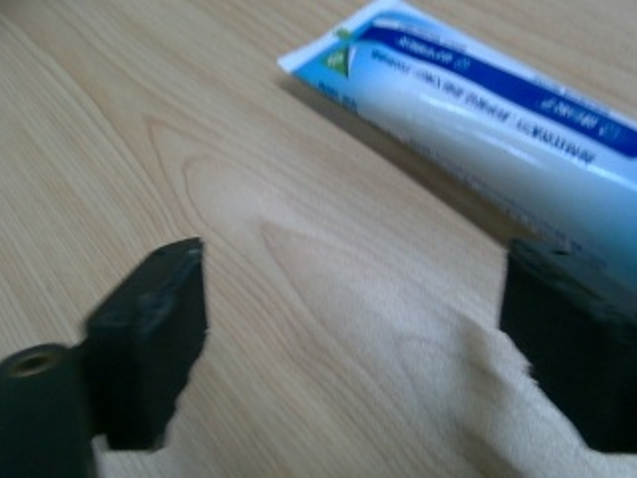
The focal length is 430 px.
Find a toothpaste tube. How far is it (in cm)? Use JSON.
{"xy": [614, 190], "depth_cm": 10.5}
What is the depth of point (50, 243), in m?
0.15
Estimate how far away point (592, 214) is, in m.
0.11
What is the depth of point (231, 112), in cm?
17.2
